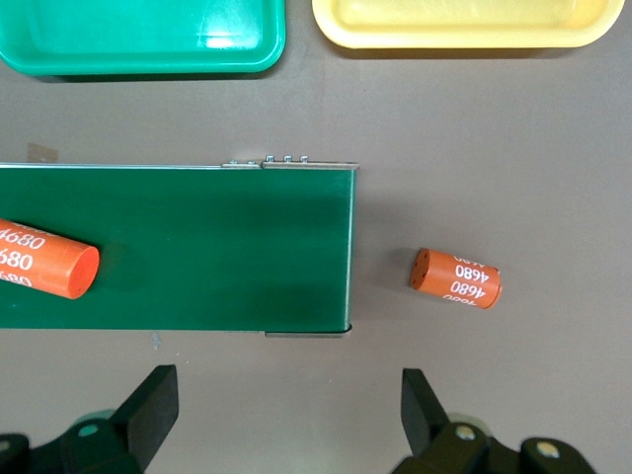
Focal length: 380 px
How far off is the surface at x=107, y=420 from whoever took this picture?
Answer:
The camera sees the surface at x=107, y=420 at a depth of 0.113 m.
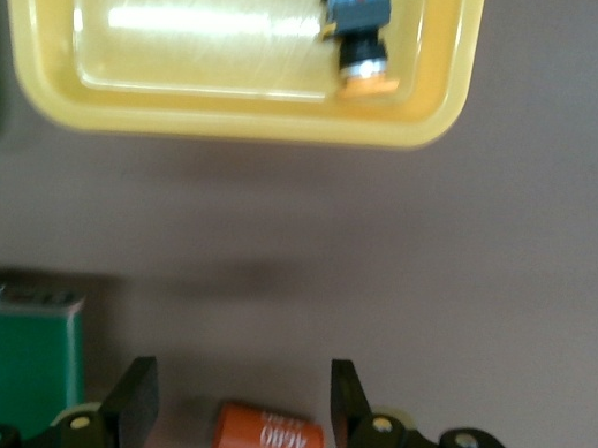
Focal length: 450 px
How far off is the surface at x=96, y=230 from whoever took this picture?
Answer:
The camera sees the surface at x=96, y=230 at a depth of 0.299 m.
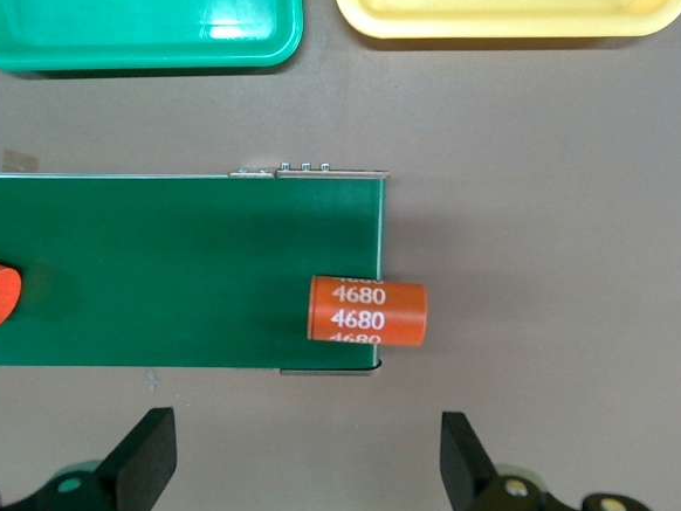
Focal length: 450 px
How far off is the surface at x=181, y=269 from whoever took this picture?
Answer:
The camera sees the surface at x=181, y=269 at a depth of 0.337 m.
